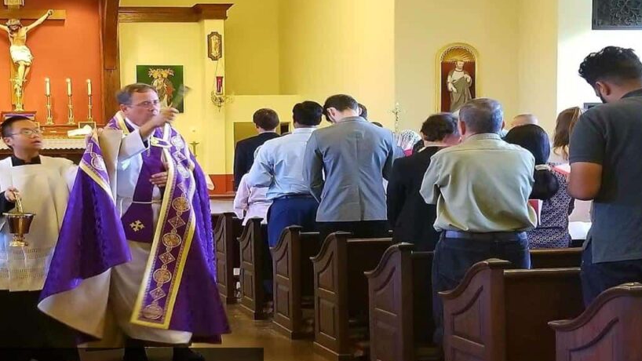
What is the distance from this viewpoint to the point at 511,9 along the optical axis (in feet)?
41.2

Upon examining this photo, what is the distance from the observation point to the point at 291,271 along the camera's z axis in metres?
6.86

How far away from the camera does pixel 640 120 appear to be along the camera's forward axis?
3.66 metres

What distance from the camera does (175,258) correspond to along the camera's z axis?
5509mm

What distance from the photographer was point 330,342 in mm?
6165

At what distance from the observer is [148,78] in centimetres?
1690

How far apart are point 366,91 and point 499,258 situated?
30.2 feet

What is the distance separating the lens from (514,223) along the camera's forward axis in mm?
4638

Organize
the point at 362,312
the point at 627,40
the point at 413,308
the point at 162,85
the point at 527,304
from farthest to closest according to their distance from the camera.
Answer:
the point at 162,85 > the point at 627,40 > the point at 362,312 > the point at 413,308 > the point at 527,304

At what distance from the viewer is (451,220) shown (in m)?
4.66

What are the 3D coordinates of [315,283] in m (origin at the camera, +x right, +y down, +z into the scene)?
(-0.04, 0.68, 6.43)

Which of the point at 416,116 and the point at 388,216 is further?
the point at 416,116

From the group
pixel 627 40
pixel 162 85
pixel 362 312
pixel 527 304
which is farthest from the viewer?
pixel 162 85

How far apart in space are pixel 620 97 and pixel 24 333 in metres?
3.46

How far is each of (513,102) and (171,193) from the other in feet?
25.8

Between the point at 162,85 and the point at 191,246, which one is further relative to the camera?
the point at 162,85

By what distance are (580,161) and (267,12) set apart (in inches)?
606

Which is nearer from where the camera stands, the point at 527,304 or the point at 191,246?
the point at 527,304

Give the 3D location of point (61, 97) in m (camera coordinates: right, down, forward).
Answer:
(-4.34, -1.39, 16.10)

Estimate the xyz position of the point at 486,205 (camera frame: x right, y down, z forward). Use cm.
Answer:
(78, 12, 459)

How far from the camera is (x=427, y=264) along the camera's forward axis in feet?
17.2

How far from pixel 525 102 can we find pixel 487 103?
800cm

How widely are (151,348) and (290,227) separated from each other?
51.8 inches
